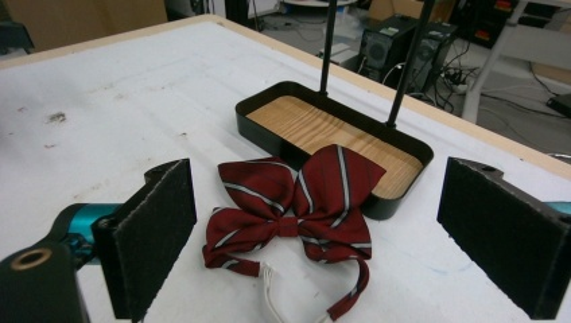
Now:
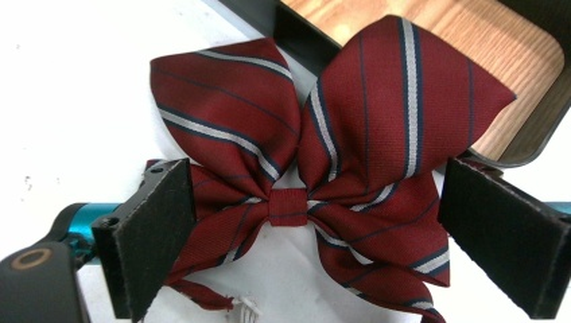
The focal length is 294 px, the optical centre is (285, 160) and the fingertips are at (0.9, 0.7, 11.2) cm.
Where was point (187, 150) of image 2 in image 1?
[236, 200]
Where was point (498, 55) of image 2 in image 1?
[391, 165]
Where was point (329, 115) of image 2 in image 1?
[307, 183]
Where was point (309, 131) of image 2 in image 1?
[298, 191]
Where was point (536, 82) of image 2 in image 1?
[411, 175]
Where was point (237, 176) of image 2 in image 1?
[262, 211]
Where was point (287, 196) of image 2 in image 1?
[287, 219]
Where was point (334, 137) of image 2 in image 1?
[310, 193]
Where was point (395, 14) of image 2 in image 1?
[335, 143]
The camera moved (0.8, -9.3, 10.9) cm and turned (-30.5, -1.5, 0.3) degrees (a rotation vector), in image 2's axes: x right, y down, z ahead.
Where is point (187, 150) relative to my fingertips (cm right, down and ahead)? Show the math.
Same point in image 1: (236, 200)
Lens distortion: small
Corrected for the turn = (236, 200) rotated by (30.5, 1.5, -0.3) degrees = (241, 37)
Shift in y = 37 - 150 = -113 px
Pixels from centre = 37 - 160 = -123 px
Depth = (focal length * move down - pixels from centre * move ahead) / shift = (294 * (-9.3) - (-123) * 10.9) / (-113) = (-2734.2 - (-1340.7)) / (-113) = -1393.5 / (-113) = 12.3 cm
Right of the camera = (x - centre x) * depth / focal length = (187 - 285) * 12.3 / 294 = -4.1 cm
Down from the camera = (y - centre y) * depth / focal length = (150 - 160) * 12.3 / 294 = -0.4 cm
Offset = (right, down, depth) - fingertips = (-4.1, -0.4, 12.3) - (0.9, 0.7, 11.2) = (-5.0, -1.1, 1.1) cm
Would the fingertips close on that exact spot? maybe
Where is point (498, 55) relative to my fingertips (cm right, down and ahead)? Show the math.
Same point in image 1: (391, 165)
Lens distortion: small
Corrected for the turn = (391, 165) rotated by (30.5, 1.5, -0.3) degrees = (416, -8)
Shift in x = 416 - 498 = -82 px
Pixels from centre = 416 - 285 = 131 px
Depth = (focal length * move right - pixels from centre * move ahead) / shift = (294 * 0.8 - 131 * 10.9) / (-82) = (235.2 - 1427.9) / (-82) = -1192.7 / (-82) = 14.5 cm
Right of the camera = (x - centre x) * depth / focal length = (498 - 285) * 14.5 / 294 = 10.5 cm
Down from the camera = (y - centre y) * depth / focal length = (55 - 160) * 14.5 / 294 = -5.2 cm
Offset = (right, down, depth) - fingertips = (10.5, -5.2, 14.5) - (0.9, 0.7, 11.2) = (9.6, -5.9, 3.3) cm
Would the fingertips close on that exact spot? no
